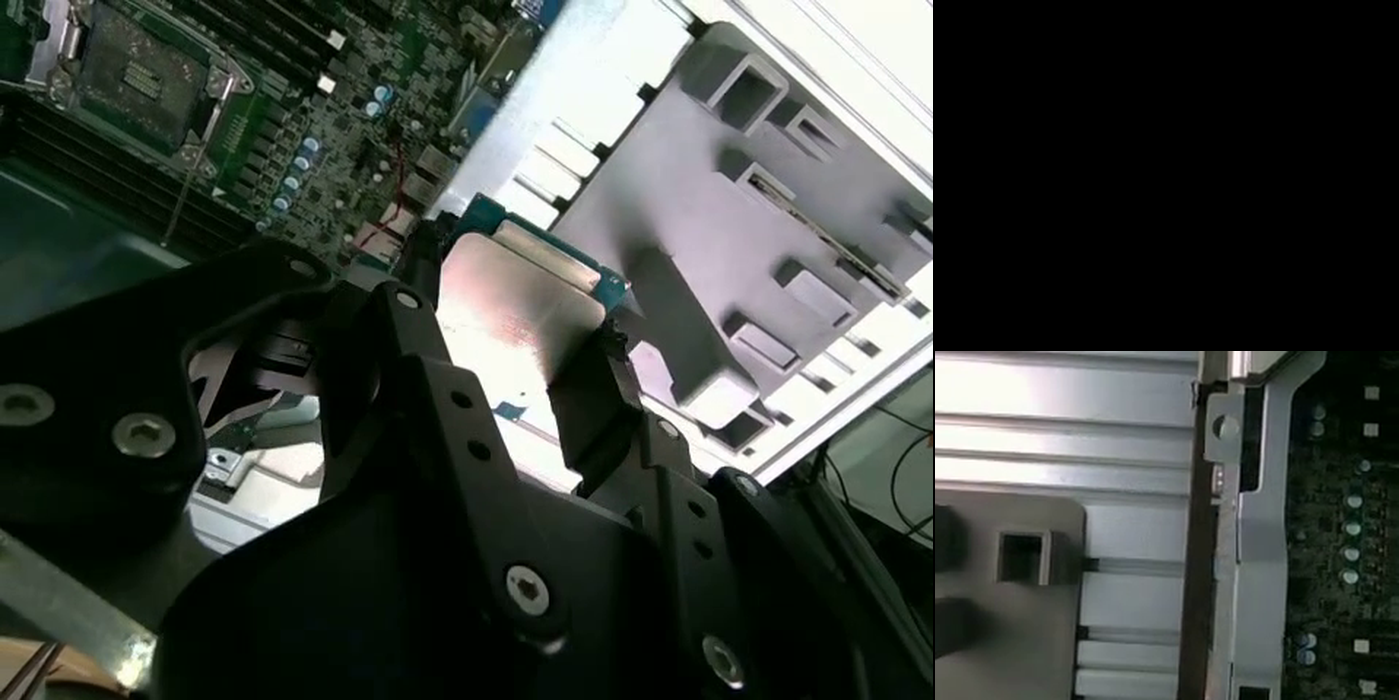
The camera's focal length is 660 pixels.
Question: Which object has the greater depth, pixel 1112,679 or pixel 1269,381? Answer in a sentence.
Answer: Of pixel 1112,679 and pixel 1269,381, the camera is farther from pixel 1112,679.

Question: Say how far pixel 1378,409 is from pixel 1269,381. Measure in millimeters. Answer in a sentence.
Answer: Pixel 1269,381 lies at a distance from pixel 1378,409 of about 151 mm.

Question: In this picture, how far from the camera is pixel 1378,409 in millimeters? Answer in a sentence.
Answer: The camera depth at pixel 1378,409 is 355 mm.

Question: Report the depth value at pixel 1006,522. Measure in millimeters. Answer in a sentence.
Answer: From the viewpoint of this photo, pixel 1006,522 is 378 mm away.

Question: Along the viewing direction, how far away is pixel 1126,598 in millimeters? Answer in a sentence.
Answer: Pixel 1126,598 has a depth from the camera of 380 mm.

